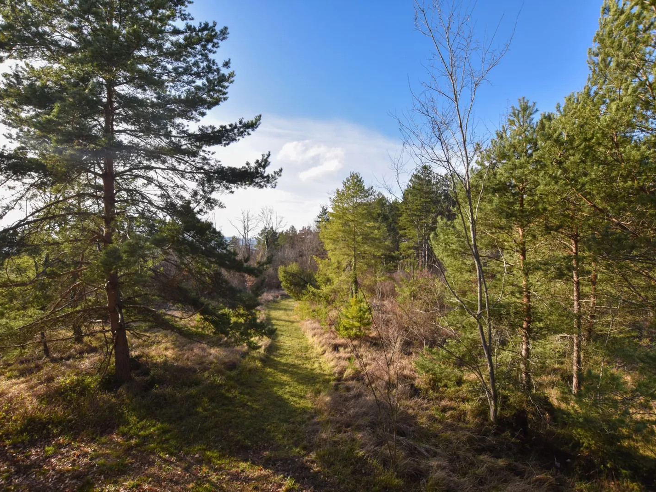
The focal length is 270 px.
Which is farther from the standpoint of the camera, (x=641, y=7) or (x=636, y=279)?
(x=636, y=279)

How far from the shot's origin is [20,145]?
5801 mm

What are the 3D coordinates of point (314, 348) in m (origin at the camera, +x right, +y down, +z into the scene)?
(-0.70, 4.95, 13.19)

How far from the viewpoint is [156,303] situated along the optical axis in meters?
8.26

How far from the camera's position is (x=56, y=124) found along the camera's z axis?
511 centimetres

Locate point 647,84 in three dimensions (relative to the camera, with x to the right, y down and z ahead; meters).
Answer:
(5.73, -2.91, 5.27)

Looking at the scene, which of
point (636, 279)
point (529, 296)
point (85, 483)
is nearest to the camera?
point (85, 483)

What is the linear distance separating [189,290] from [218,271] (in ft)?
3.10

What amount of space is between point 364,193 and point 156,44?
11027mm

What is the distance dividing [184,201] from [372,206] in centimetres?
1029

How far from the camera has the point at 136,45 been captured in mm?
5818

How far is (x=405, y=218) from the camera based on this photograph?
66.0 feet

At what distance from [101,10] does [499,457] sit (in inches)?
523

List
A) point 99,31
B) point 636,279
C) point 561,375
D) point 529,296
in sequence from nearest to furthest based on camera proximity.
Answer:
point 99,31
point 636,279
point 529,296
point 561,375

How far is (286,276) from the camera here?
20.5 metres

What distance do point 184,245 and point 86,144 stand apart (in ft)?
9.73

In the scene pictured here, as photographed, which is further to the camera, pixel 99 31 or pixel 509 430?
pixel 509 430

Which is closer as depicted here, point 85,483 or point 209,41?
point 85,483

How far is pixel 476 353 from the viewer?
8.16 m

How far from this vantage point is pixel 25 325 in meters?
5.56

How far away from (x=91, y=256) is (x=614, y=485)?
1240 centimetres

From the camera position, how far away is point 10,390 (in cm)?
677

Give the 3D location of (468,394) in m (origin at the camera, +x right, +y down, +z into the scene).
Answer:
(4.20, 4.49, 8.51)
